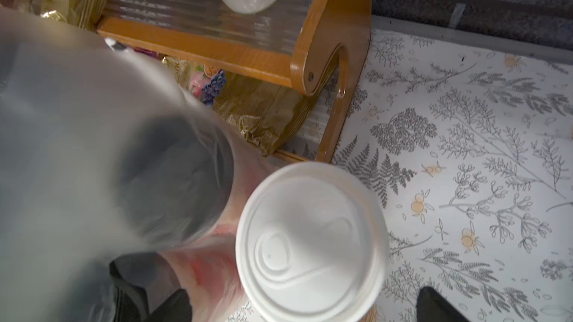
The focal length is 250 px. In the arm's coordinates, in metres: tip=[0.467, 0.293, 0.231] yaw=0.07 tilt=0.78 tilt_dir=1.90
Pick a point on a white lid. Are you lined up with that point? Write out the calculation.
White lid: at (311, 248)
Spot straight below the gripper: (319, 286)
Error right in the picture ~ -0.004 m
Error up in the picture ~ 0.017 m
Picture right, in the arm's axes = (cos(yaw), sin(yaw)) = (cos(0.07), sin(0.07)) = (0.998, 0.070)
Picture up, in the arm's axes = (-sin(yaw), cos(yaw)) = (-0.070, 0.998)
Move = error right * picture right + error up * picture up = -0.004 * (0.998, 0.070) + 0.017 * (-0.070, 0.998) = (-0.005, 0.017) m
Goal = tip + move = (0.467, 0.293) + (-0.005, 0.017) = (0.462, 0.310) m
Distance to move = sqrt((-0.005)**2 + 0.017**2) = 0.018 m
Lined up (within 0.02 m)? 0.018 < 0.02, so yes
